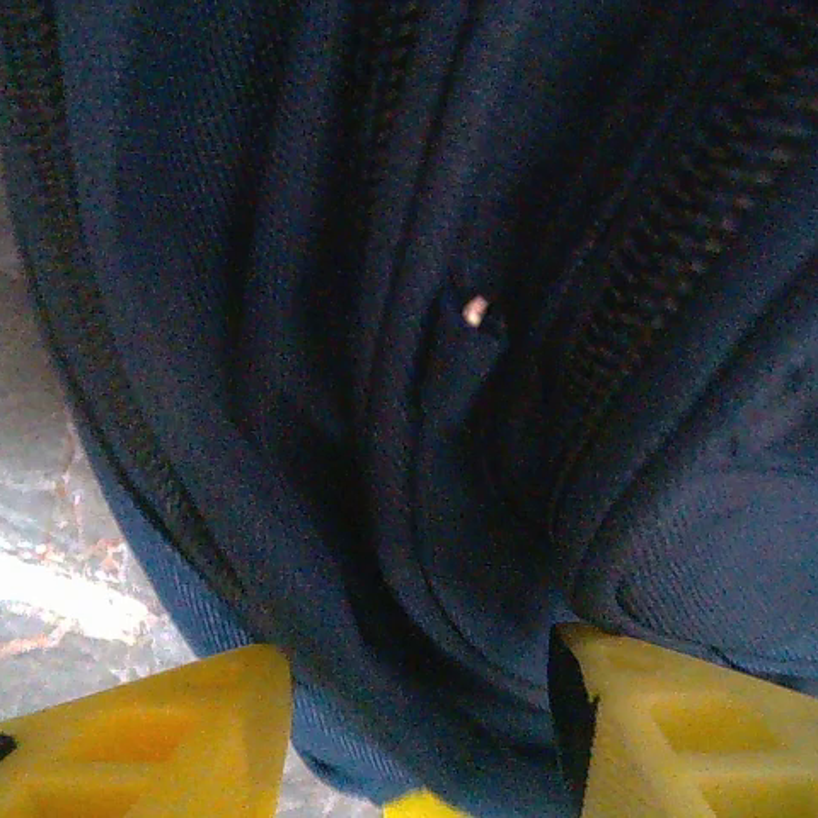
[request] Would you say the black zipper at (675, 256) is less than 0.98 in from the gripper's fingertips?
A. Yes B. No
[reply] B
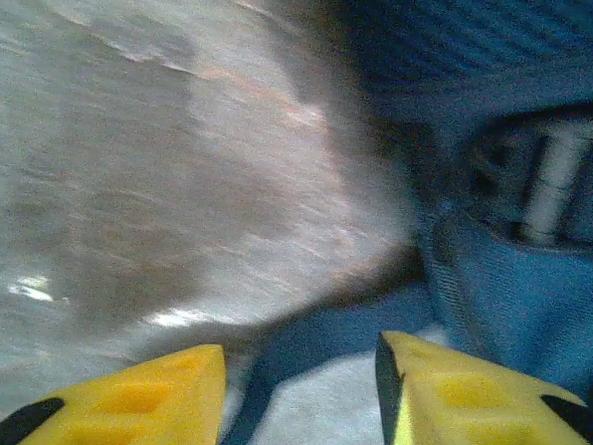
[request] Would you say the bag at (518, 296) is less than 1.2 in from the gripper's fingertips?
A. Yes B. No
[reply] B
